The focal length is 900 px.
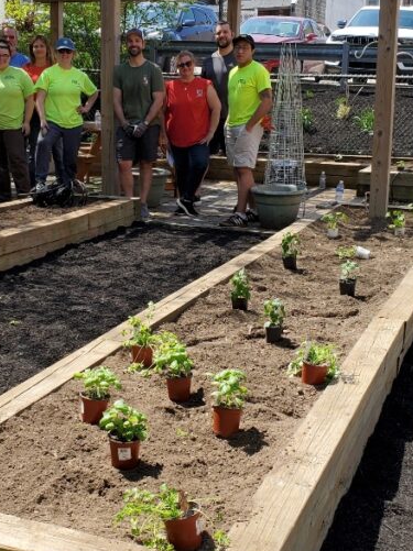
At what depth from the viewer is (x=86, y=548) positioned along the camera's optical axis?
2514mm

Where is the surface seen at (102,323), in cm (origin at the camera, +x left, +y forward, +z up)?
(66, 573, -31)

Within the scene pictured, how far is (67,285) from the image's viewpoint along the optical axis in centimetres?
674

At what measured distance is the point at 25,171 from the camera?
934 centimetres

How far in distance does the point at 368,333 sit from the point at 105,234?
176 inches

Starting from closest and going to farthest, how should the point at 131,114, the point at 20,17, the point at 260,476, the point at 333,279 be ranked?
the point at 260,476, the point at 333,279, the point at 131,114, the point at 20,17

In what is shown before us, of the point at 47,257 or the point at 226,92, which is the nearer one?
the point at 47,257

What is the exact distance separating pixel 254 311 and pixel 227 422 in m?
2.07

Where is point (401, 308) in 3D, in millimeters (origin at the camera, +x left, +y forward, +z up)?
(-1141, 5444, -195)

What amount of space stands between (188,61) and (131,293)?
326 cm

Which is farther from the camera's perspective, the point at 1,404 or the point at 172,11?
the point at 172,11

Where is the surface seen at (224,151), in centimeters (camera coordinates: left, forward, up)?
(-24, 1303, 179)

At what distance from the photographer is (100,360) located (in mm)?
4411

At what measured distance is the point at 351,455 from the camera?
375 cm

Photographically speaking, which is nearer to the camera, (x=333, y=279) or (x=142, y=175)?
(x=333, y=279)

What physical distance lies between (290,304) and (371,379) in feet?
5.53

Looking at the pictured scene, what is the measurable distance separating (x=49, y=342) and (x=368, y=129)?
33.0 ft

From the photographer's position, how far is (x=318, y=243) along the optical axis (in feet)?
25.6

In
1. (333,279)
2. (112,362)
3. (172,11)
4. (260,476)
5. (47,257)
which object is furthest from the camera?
(172,11)

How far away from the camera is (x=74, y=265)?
24.4 ft

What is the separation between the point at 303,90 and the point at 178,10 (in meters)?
6.54

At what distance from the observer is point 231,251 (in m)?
8.08

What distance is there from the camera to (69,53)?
8710 millimetres
